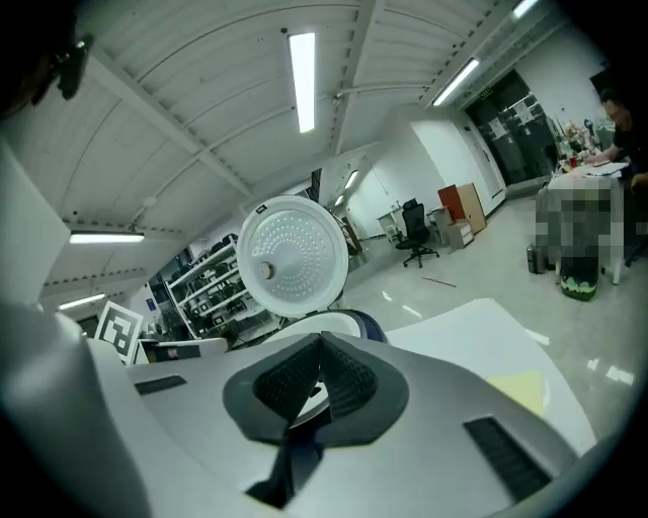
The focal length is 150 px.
Q1. For this image, determine the depth of pixel (365,144). Measure in feet. Leave out the unit.
A1. 9.9

Q2. How much extra distance from the camera does pixel (388,222) have compared with pixel (198,307) (feet)? Leave out the unit.
A2. 4.1

Q3. What is the distance between pixel (296,209) and pixel (296,264), measured point to point (feet)? Leave out the unit.
A3. 0.4

